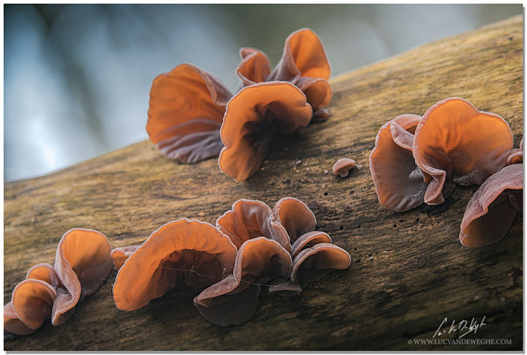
Length of the orange jelly fungus cluster at [228, 260]?
A. 0.10 m
B. 0.03 m
C. 0.02 m
D. 0.06 m

A. 0.10 m

real length of the ruffled fungus cap at [174, 262]?
A. 0.05 m
B. 0.11 m

A. 0.05 m

